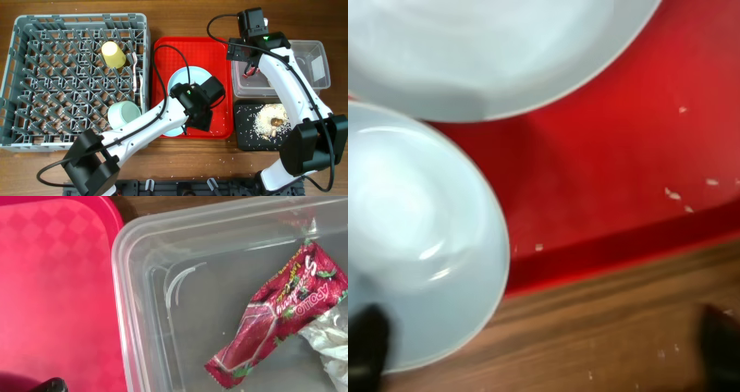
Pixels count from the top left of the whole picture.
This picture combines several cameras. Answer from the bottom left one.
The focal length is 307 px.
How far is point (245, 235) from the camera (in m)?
0.242
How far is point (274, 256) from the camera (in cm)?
26.2
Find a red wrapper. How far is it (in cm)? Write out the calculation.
Position in the image: (279, 315)
Opposite edges: (211, 375), (333, 261)
Span in pixels = sqrt((333 - 211)^2 + (375 - 261)^2) = 167 px
True span: about 13.6 cm
Depth = focal length * true span / span in pixels = 307 * 13.6 / 167 = 25.0 cm
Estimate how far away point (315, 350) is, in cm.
26.4
